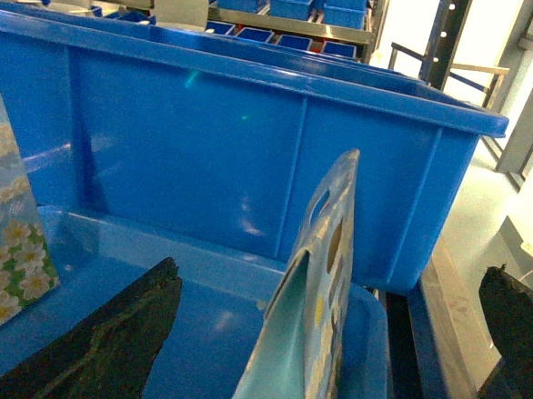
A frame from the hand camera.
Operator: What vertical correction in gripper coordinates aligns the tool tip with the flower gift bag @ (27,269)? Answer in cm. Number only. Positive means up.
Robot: -10.9
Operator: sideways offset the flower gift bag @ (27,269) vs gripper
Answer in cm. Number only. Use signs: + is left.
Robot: +20.4
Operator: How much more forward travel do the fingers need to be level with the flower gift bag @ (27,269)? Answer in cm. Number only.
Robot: 11.5
